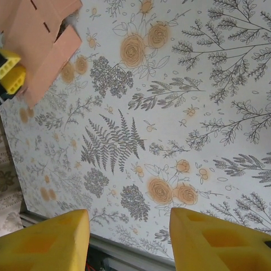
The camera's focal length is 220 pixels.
does the gripper need to shift left to line up with the box at (37, 34)
Write 1 for yes and 0 for no. Answer: 1
What's the image-vertical offset of the box at (37, 34) from the gripper's line in the wrist camera? A rough figure will do. Answer: 7 centimeters up
fingertips to the box at (37, 34), forward component along the tool axis only? A rough figure will do. Answer: 35 centimeters
